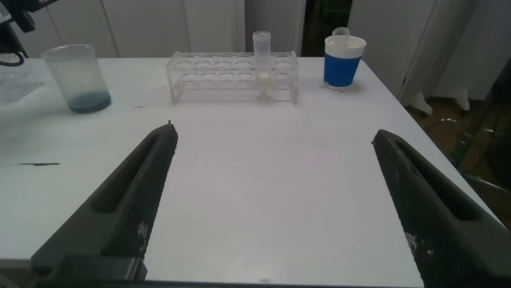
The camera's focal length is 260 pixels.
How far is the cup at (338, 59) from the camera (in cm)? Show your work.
True size ≈ 10.9 cm
Edge pixels: (329, 86), (349, 32)
Apparent size = √((349 − 329)² + (86 − 32)²) = 58 px
Depth = focal length × true size ÷ apparent size = 260 × 10.9 ÷ 58 = 48.9 cm
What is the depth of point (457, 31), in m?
1.553
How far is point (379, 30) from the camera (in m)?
1.437
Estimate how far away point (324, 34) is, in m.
2.628
